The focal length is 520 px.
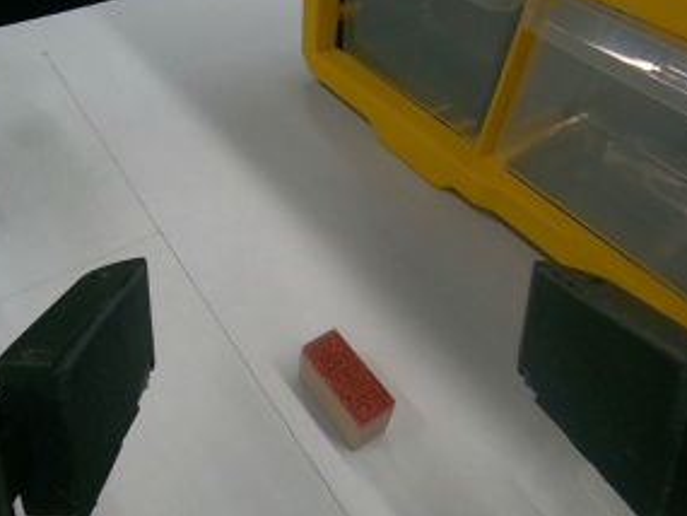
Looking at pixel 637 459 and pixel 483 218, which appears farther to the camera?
pixel 483 218

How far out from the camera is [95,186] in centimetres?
25.9

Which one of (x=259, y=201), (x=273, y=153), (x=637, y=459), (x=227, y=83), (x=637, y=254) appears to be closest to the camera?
(x=637, y=459)

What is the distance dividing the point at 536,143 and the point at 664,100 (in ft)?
0.199

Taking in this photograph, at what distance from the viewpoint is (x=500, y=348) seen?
0.719ft

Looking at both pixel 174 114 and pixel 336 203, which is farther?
pixel 174 114

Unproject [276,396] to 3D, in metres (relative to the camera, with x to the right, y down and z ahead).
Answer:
(-0.026, 0.053, 0.197)

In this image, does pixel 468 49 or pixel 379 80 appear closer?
pixel 468 49

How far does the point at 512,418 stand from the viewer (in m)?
0.200

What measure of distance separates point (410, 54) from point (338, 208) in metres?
0.087

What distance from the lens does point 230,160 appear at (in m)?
0.280

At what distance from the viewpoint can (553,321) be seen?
9.6cm

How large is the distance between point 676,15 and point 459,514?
6.63 inches

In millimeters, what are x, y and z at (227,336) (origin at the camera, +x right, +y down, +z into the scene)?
(-48, 32, 212)

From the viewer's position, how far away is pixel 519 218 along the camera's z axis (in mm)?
246

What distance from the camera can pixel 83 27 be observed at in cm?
35.7

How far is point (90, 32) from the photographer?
354 millimetres

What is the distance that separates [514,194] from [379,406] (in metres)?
0.122

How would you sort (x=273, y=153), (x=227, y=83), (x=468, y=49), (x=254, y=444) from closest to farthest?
1. (x=254, y=444)
2. (x=468, y=49)
3. (x=273, y=153)
4. (x=227, y=83)

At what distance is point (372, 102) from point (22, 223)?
0.622 feet

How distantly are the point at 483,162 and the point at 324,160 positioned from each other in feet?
0.271

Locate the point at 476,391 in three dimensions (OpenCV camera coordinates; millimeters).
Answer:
(50, 51, 205)

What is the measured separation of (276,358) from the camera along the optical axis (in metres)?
0.207
